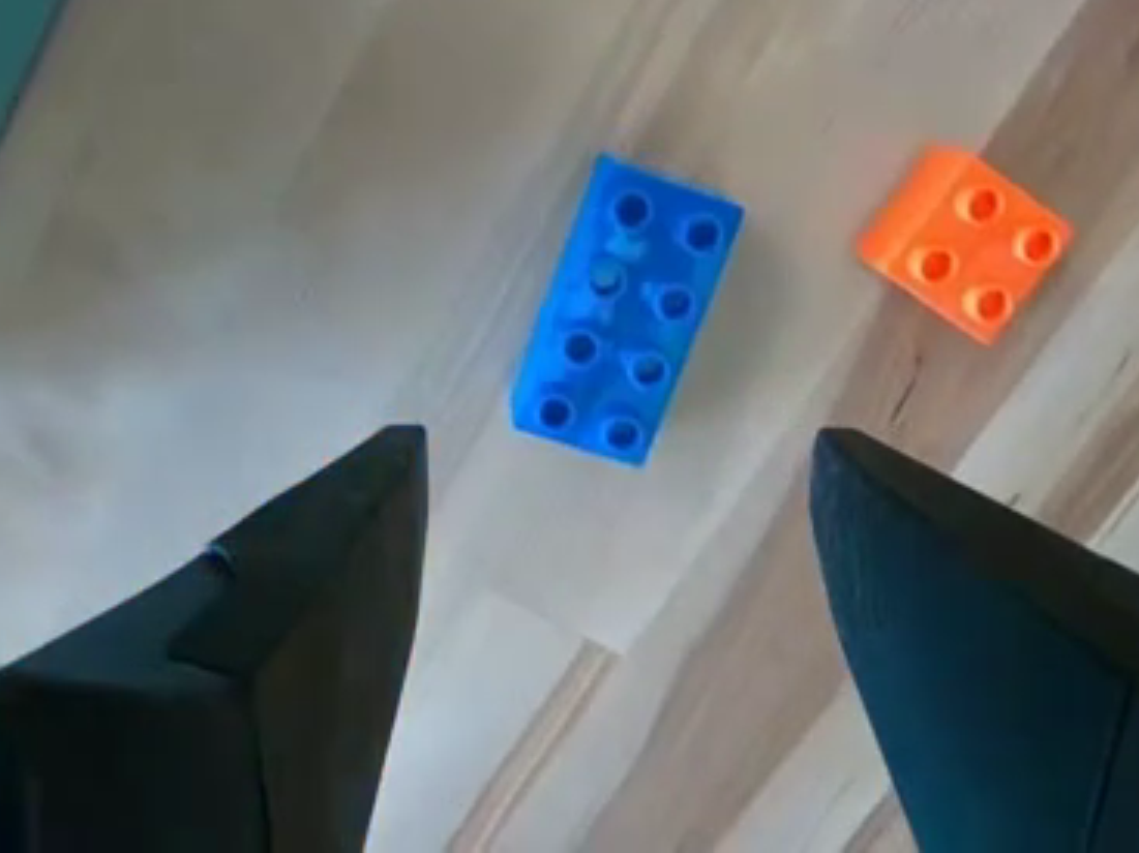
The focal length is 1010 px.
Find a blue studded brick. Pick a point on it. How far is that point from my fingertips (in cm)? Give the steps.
Where the fingertips would meet: at (640, 480), depth ≈ 11.0 cm
Blue studded brick: at (628, 311), depth ≈ 22.0 cm
Ahead = object depth − fingertip depth = 22.0 − 11.0 = 11.0 cm
Right of the fingertips ≈ 0.8 cm
Down from the fingertips ≈ -1.8 cm
Total distance = √(ahead² + right² + down²) = √(11.0² + 0.8² + (-1.8)²) = 11.2 cm
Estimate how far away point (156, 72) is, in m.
0.221
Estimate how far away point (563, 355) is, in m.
0.220
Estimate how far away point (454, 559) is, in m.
0.255
